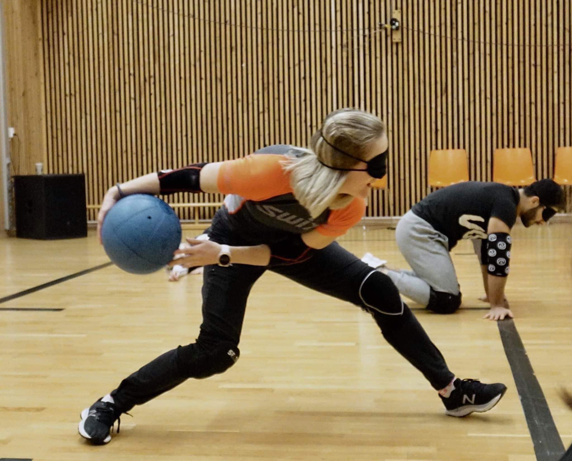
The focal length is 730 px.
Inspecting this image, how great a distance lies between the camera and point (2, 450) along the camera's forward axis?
106 inches

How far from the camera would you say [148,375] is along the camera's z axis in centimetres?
278

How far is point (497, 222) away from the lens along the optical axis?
4.70 m

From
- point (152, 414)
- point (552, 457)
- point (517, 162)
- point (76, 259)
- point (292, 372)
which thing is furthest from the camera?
point (517, 162)

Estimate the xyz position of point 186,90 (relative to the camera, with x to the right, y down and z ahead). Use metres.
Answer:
(-1.61, -2.27, 11.80)

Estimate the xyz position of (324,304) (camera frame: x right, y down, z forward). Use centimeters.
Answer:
(29, 56, 552)

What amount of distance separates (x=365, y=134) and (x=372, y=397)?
53.0 inches

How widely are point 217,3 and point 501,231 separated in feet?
27.0

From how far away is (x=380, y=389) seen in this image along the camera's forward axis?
3.38 meters

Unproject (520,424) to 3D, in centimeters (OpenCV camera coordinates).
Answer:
(92, 76, 285)

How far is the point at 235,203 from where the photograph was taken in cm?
280

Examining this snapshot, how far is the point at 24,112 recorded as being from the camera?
11.4m

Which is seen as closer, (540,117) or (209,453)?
(209,453)

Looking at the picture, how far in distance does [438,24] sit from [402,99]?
127 cm

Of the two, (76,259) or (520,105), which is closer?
(76,259)

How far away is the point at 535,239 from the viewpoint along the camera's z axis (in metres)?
9.29

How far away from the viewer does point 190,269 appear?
7.32 meters

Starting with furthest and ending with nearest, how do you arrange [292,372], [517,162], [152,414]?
[517,162] → [292,372] → [152,414]

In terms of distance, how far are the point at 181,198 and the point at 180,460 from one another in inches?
383

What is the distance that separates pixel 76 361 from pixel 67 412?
0.85 m

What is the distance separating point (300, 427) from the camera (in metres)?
2.91

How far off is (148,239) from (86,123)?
33.0 ft

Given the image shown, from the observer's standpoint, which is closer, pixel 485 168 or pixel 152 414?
pixel 152 414
